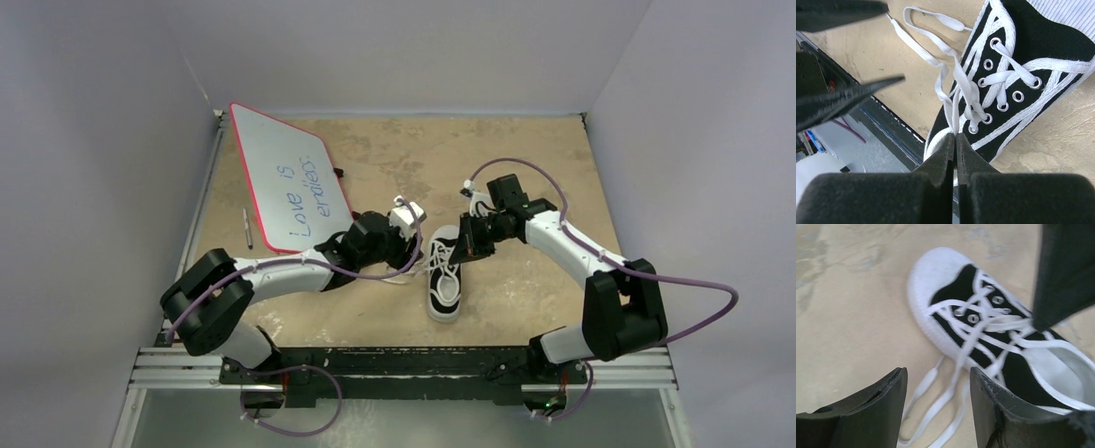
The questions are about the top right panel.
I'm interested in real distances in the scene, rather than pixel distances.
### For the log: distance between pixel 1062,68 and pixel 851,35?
Pixel 851,35 lies at a distance from pixel 1062,68 of about 35.6 centimetres.

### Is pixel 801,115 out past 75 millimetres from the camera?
Yes.

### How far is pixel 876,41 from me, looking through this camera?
Pixel 876,41 has a depth from the camera of 32.0 centimetres.

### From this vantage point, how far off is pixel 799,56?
From where the picture was taken, pixel 799,56 is about 17.1 centimetres away.

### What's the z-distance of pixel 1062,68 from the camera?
Pixel 1062,68 is at a depth of 11.8 centimetres.

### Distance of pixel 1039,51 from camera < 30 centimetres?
Yes.

